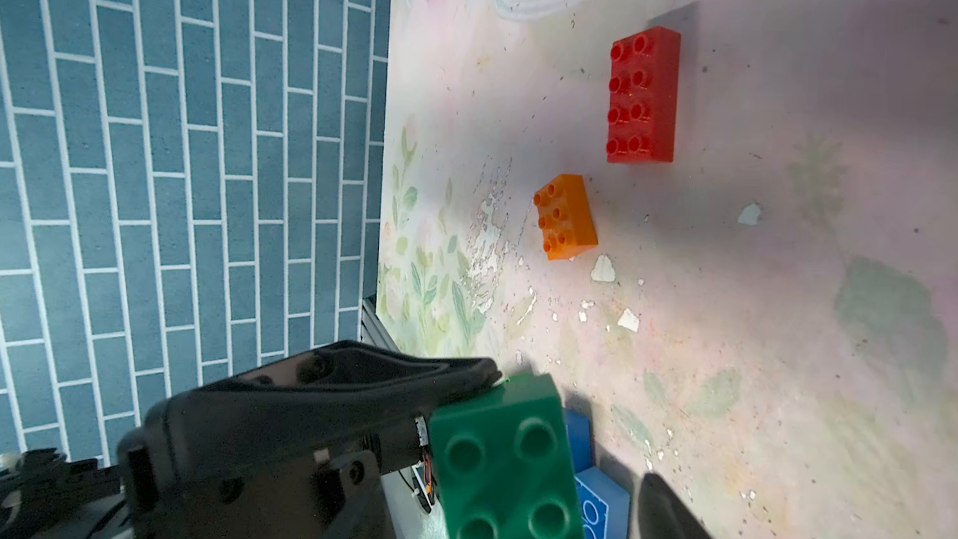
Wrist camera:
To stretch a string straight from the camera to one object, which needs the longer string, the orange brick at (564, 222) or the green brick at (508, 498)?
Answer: The orange brick
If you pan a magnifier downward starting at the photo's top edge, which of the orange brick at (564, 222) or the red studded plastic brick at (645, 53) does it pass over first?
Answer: The red studded plastic brick
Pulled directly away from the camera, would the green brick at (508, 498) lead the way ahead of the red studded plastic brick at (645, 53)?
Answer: No
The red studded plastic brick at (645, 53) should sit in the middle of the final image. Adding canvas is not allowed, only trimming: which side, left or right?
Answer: Left
